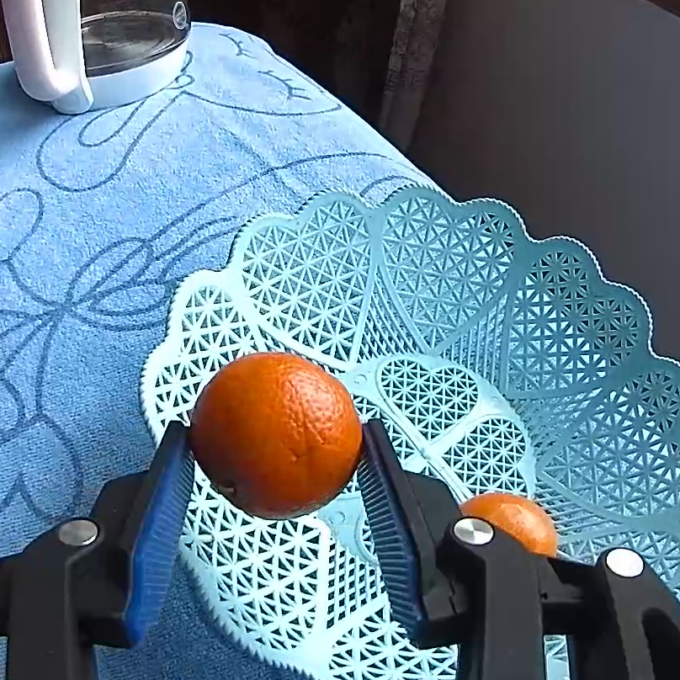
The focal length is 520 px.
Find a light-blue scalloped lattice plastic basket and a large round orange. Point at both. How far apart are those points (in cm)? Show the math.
Light-blue scalloped lattice plastic basket: pixel (507, 367), depth ≈ 22.7 cm
Large round orange: pixel (273, 420), depth ≈ 10.1 cm
Difference across the image ≈ 11.1 cm
Depth difference = 22.7 - 10.1 = 12.6 cm
Straight-line distance = √(difference across the image² + depth difference²) = √(11.1² + 12.6²) = 16.8 cm
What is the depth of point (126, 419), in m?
0.21
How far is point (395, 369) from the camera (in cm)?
23.1
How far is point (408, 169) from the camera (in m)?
0.34
